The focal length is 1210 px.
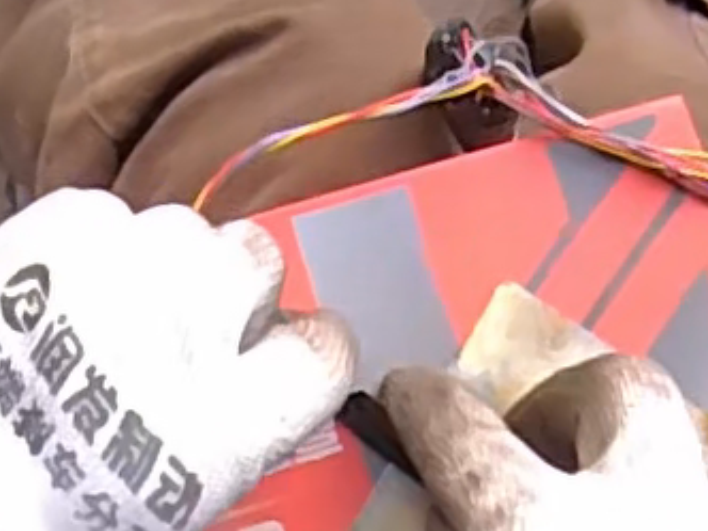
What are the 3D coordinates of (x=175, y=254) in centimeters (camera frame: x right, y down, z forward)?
(-4.0, -0.3, 26.9)

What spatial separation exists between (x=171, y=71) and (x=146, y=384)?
19.4 cm

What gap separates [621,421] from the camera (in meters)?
0.279

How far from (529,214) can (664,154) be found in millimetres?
40

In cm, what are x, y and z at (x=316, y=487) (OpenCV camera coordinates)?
(-1.1, 5.8, 33.3)

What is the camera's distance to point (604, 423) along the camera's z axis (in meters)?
0.284

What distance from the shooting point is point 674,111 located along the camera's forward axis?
14.01 inches

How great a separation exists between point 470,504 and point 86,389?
3.51 inches

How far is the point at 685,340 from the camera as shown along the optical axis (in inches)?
13.93

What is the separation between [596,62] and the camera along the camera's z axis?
46.1cm

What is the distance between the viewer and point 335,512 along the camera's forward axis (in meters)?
0.333

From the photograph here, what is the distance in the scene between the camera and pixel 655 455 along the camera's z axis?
0.907ft

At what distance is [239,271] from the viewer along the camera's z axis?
0.268m

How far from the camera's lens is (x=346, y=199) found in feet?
1.117

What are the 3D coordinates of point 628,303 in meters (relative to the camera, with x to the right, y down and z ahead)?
(0.075, 0.009, 0.353)
